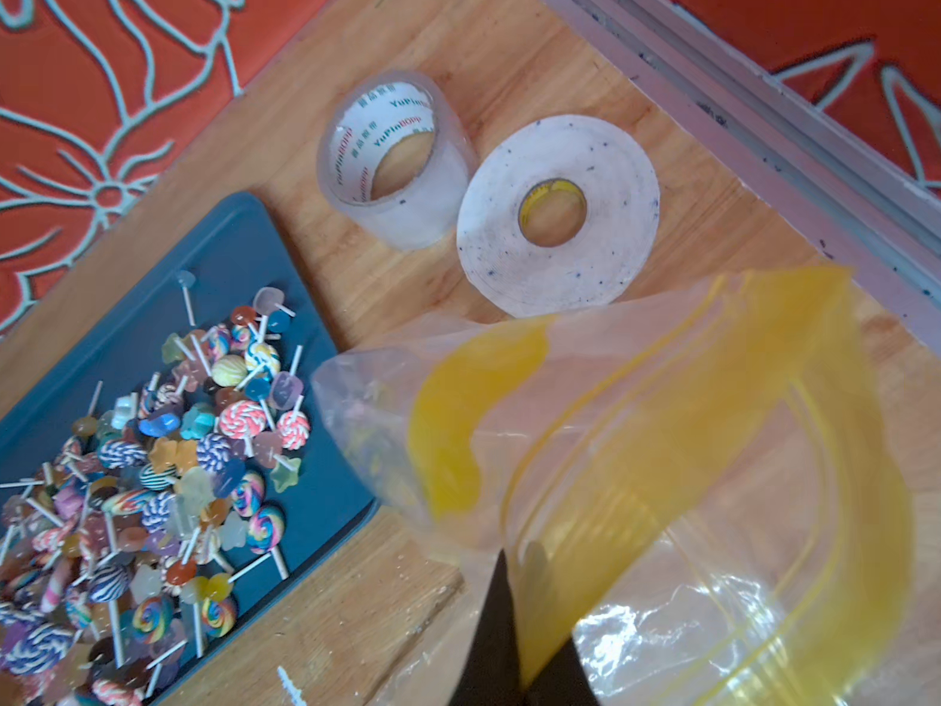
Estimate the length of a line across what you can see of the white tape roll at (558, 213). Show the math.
Actual span ≈ 12.3 cm
Opposite edges: (457, 231), (659, 196)
Span in the image = √((659 - 457)² + (231 - 196)²) = 205 px
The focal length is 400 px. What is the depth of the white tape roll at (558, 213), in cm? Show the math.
Depth = focal length × actual span / span in the image = 400 × 12.3 / 205 = 24.0 cm
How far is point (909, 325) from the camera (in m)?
0.195
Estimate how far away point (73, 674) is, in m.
0.249
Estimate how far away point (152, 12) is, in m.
0.345
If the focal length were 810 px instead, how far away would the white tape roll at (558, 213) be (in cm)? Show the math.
Depth = focal length × actual span / span in the image = 810 × 12.3 / 205 = 48.6 cm
